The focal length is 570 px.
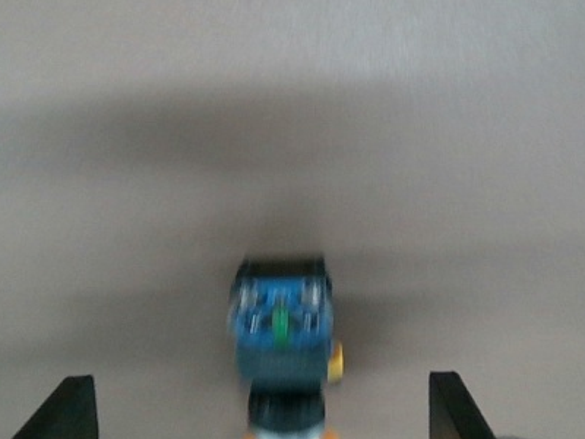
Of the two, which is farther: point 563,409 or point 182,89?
point 563,409

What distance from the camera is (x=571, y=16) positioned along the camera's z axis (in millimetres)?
196

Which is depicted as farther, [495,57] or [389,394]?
[389,394]

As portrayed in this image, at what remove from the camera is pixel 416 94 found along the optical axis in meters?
0.204

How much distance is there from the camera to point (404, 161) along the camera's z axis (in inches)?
8.31

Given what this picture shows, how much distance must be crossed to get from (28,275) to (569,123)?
216mm

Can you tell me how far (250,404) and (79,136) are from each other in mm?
119

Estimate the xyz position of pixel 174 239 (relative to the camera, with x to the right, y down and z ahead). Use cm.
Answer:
(-4.6, 0.7, 22.1)

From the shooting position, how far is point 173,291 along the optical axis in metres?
0.227

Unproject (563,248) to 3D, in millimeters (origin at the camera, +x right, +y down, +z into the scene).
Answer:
(105, 11, 218)

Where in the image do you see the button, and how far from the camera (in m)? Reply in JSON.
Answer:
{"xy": [284, 375], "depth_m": 0.205}

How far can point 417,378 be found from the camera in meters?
0.234

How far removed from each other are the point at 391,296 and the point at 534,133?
0.270 feet

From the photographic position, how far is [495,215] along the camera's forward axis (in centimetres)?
21.6

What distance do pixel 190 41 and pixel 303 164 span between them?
6.1 centimetres

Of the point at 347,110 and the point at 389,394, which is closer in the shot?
the point at 347,110

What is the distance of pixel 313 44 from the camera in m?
0.201

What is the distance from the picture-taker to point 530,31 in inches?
7.78
